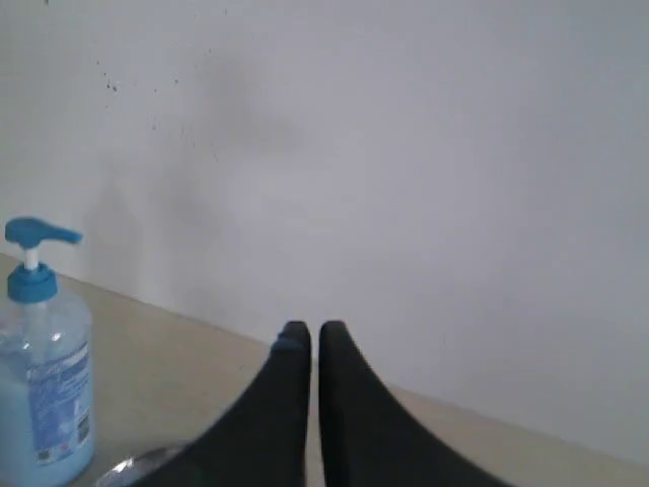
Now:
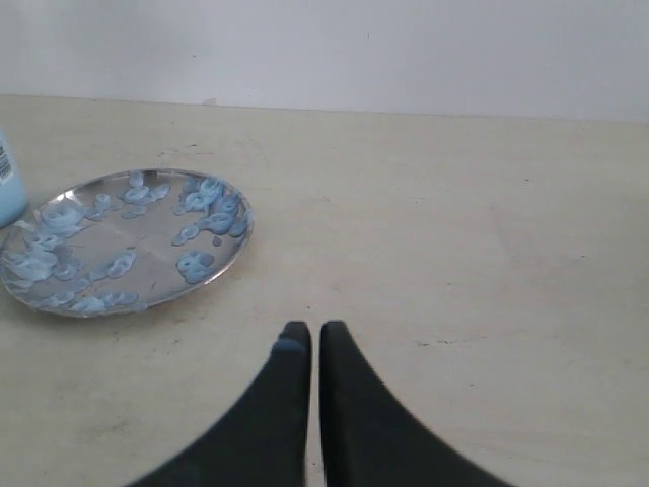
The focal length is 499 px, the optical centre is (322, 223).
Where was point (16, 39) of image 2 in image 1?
[129, 259]
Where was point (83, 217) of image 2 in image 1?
out of view
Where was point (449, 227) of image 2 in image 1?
out of view
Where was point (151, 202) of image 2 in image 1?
out of view
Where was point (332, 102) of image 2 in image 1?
[394, 385]
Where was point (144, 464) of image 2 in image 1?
out of view
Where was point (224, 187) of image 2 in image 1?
out of view
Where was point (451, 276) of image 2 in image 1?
out of view
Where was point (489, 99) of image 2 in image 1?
[553, 430]
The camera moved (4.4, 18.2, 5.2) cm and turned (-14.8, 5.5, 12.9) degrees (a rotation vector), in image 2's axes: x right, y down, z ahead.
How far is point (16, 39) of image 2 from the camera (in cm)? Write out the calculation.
Match in image 1: (129, 259)
Lens distortion: small
Corrected for the turn = (129, 259) rotated by (14.8, -5.5, -12.9) degrees = (70, 179)
Shift in y = 179 − 39 = 140 px
Pixels from centre = 179 − 223 = -44 px
Depth = (focal length × move down − pixels from centre × move ahead) ÷ shift = (499 × 18.2 − (-44) × 5.2) ÷ 140 = (9081.8 − (-228.8)) ÷ 140 = 9310.6 ÷ 140 = 66.5 cm
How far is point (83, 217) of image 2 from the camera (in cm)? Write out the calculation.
Match in image 1: out of view, so can't triangulate
Depth by eye ≈ 47.3 cm
